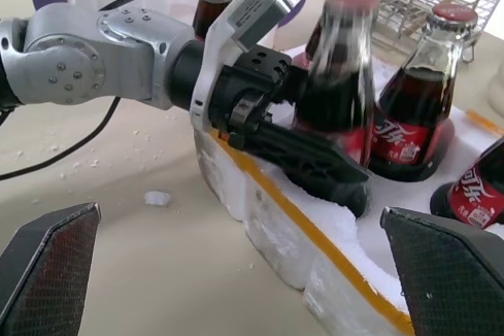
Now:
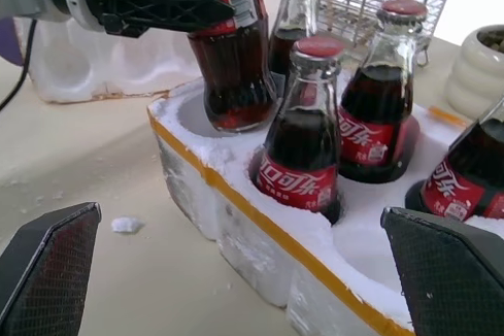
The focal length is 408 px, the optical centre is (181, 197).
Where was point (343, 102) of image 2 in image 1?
[382, 100]
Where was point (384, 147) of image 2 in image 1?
[417, 148]
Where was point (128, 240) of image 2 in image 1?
[159, 213]
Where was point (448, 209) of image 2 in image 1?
[472, 215]
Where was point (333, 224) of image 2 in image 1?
[357, 217]
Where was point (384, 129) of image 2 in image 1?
[419, 130]
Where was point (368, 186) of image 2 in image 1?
[397, 183]
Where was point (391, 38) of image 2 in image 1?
[437, 43]
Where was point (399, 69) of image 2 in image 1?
[441, 73]
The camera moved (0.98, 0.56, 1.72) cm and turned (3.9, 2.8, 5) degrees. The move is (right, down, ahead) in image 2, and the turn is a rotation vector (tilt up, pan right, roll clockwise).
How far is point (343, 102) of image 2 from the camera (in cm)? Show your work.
In image 1: (382, 100)
Lens distortion: small
Corrected for the turn = (382, 100) rotated by (-3.9, -2.8, -5) degrees = (347, 115)
Shift in y = 115 - 102 = 13 px
Pixels from centre = 115 - 197 = -82 px
Depth = (focal length × move down - pixels from centre × move ahead) / shift = (408 × 0.56 - (-82) × 1.72) / 13 = (228.48 - (-141.04)) / 13 = 369.52 / 13 = 28.4 cm
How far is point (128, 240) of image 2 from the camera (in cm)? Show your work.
In image 1: (159, 213)
Lens distortion: small
Corrected for the turn = (159, 213) rotated by (-3.9, -2.8, -5) degrees = (141, 244)
Shift in x = 141 - 128 = 13 px
Pixels from centre = 141 - 181 = -40 px
Depth = (focal length × move right - pixels from centre × move ahead) / shift = (408 × 0.98 - (-40) × 1.72) / 13 = (399.84 - (-68.8)) / 13 = 468.64 / 13 = 36.0 cm
